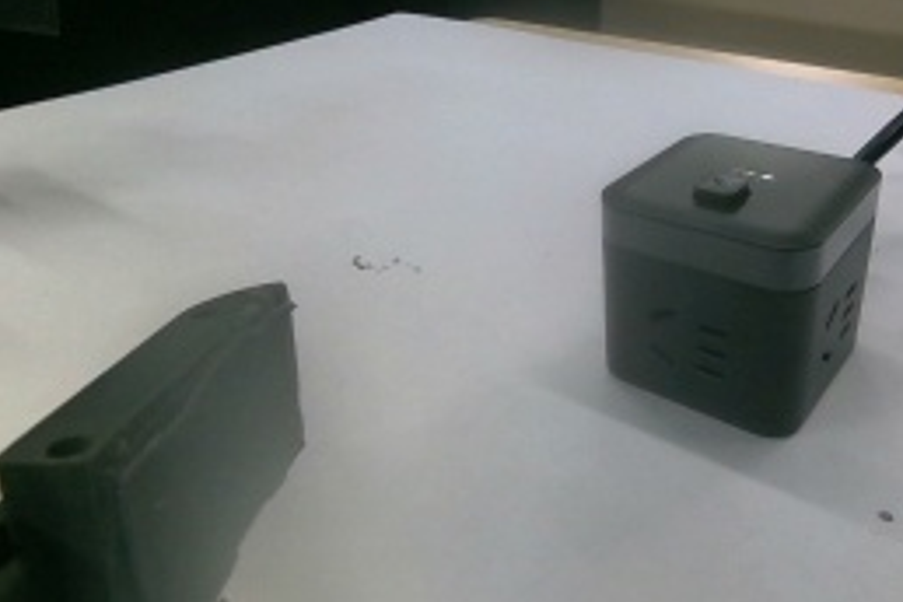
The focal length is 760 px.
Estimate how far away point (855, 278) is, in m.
0.203
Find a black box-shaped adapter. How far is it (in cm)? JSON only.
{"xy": [740, 218], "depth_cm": 18.0}
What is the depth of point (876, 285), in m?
0.256
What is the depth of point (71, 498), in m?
0.056
